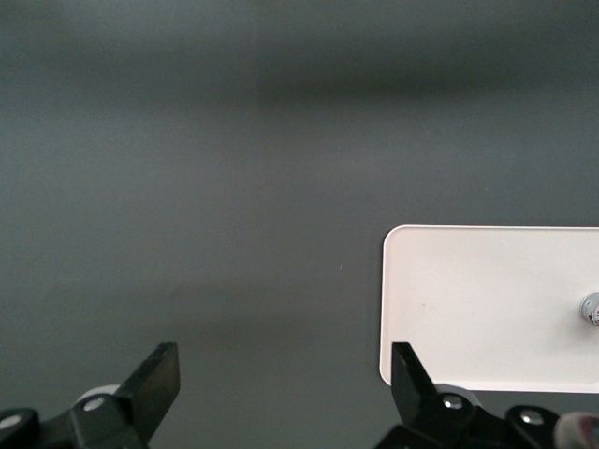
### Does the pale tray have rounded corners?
Yes, the corners that can be seen are rounded.

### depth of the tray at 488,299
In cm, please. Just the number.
55.9

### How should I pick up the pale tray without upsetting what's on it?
Keep it level and lift slowly.

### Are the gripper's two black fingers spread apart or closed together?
They are spread apart, with a wide gap between them.

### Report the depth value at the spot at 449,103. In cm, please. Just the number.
53.3

